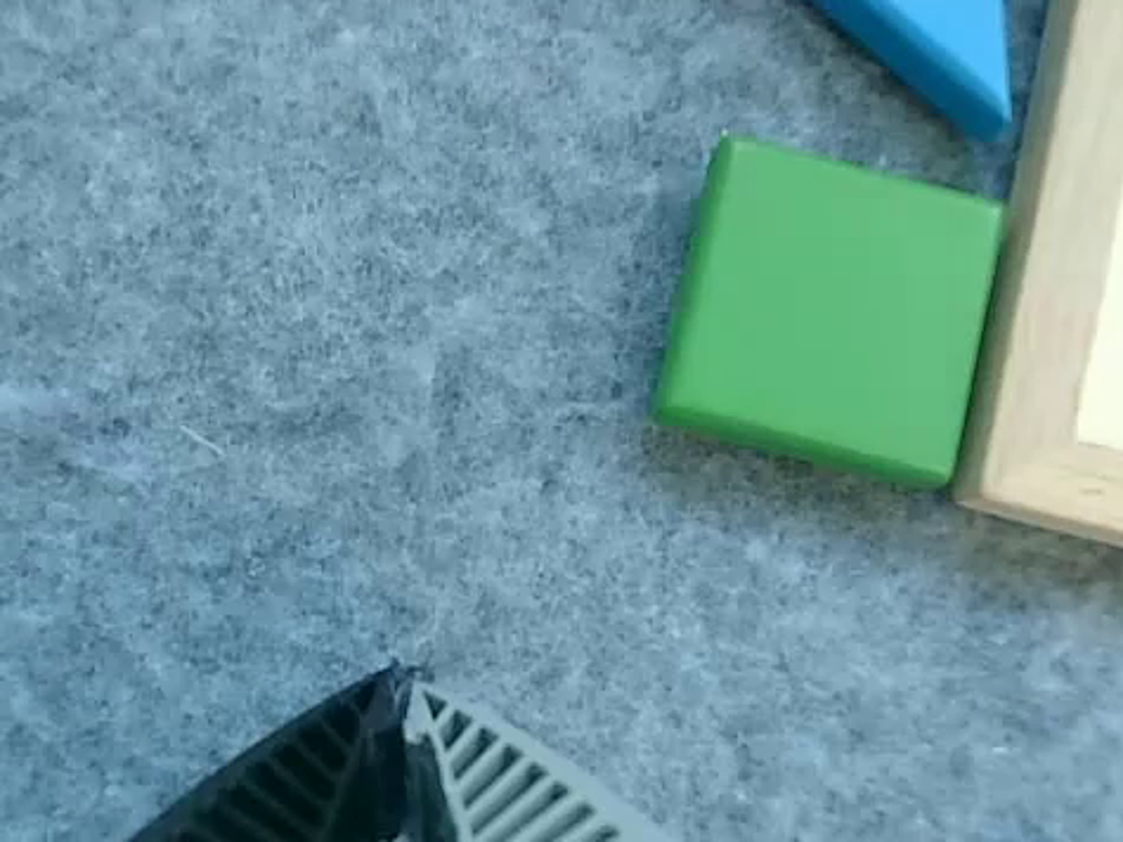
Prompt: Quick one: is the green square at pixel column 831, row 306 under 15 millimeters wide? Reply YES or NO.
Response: NO

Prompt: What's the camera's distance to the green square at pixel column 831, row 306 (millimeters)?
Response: The green square at pixel column 831, row 306 sits about 126 millimeters away.

